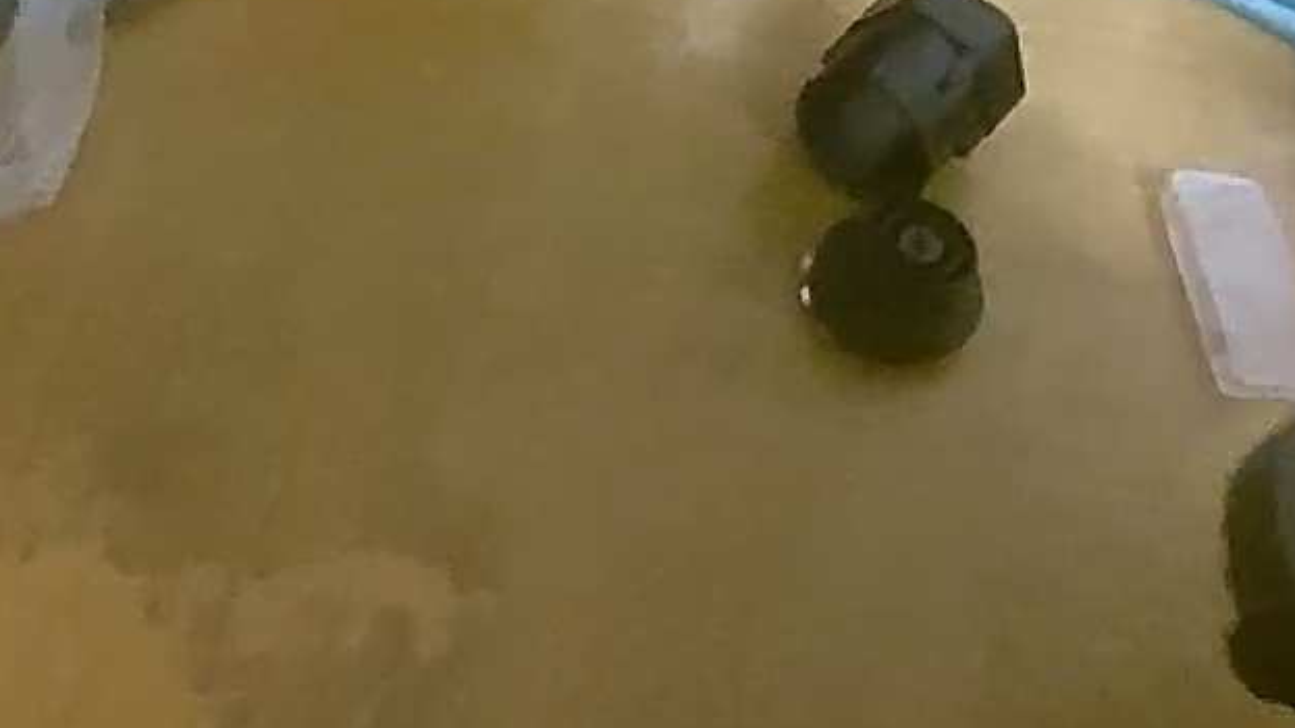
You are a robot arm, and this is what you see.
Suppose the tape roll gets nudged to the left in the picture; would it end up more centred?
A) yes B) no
A) yes
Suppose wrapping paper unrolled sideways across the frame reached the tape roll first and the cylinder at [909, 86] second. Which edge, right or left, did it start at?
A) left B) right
B) right
